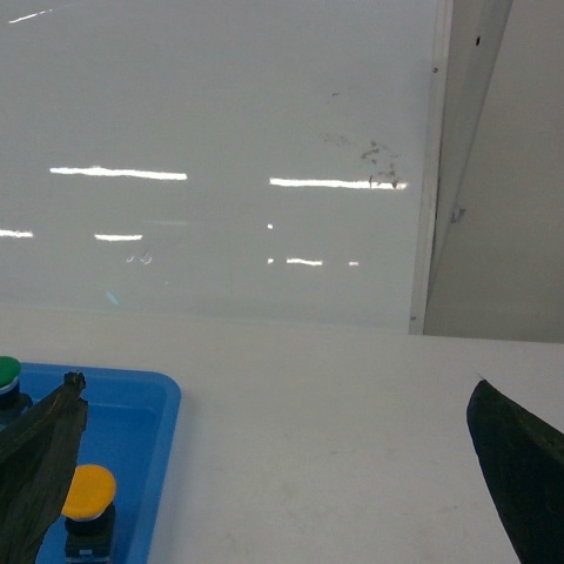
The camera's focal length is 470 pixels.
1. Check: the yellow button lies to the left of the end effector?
yes
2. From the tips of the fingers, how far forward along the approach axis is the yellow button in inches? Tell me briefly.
4.6 inches more.
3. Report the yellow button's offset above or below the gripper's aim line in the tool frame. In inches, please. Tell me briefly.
You need 7.5 inches down.
